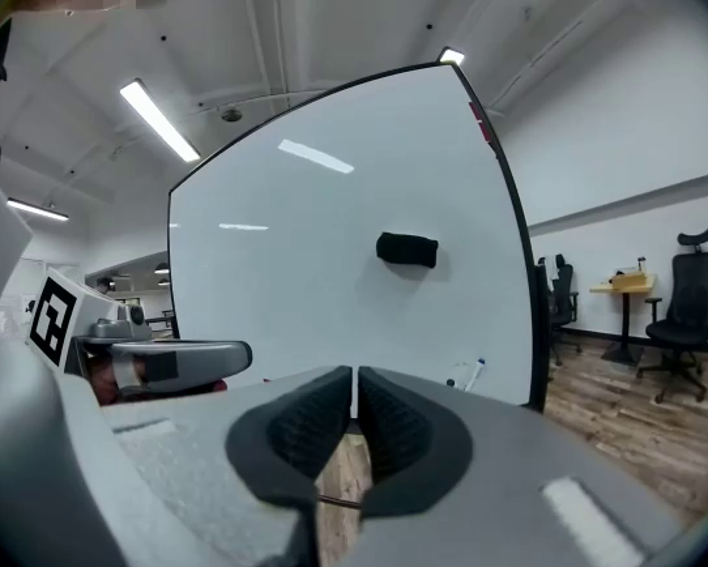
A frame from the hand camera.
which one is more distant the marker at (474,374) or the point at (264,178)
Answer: The point at (264,178).
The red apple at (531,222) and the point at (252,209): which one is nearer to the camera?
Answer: Red apple not visible.
